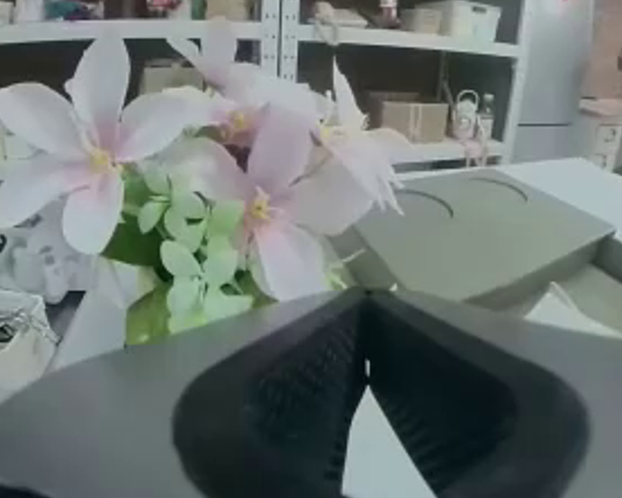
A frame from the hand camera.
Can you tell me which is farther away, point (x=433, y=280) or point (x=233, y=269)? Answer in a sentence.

Point (x=433, y=280) is farther.

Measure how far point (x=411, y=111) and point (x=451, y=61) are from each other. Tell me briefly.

Approximately 67.5 cm.

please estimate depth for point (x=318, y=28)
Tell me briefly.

85.0 cm or so.

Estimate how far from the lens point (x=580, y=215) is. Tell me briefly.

Somewhere near 28.8 cm.

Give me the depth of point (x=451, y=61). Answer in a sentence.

Its depth is about 148.7 cm.

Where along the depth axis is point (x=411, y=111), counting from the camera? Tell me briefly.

114.7 cm.

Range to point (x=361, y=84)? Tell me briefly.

About 158.2 cm.

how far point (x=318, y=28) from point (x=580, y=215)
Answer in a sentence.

My estimate is 87.7 cm.

